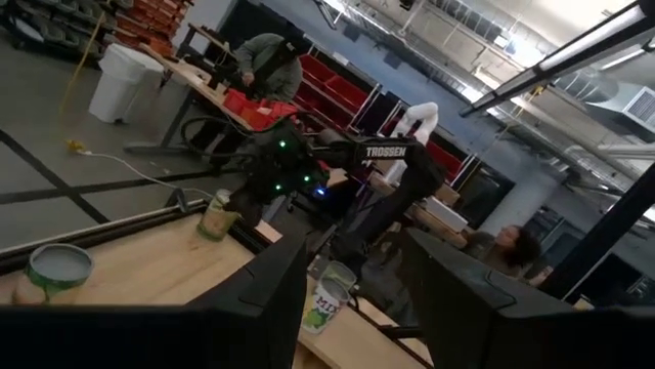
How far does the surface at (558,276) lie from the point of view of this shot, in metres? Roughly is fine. 0.7 m.
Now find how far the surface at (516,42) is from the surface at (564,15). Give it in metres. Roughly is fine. 0.5 m.
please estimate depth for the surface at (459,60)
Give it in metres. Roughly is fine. 4.2 m.
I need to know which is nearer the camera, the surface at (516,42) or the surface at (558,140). The surface at (516,42).
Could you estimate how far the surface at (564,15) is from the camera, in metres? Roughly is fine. 3.0 m.
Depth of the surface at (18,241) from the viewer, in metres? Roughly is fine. 1.5 m.
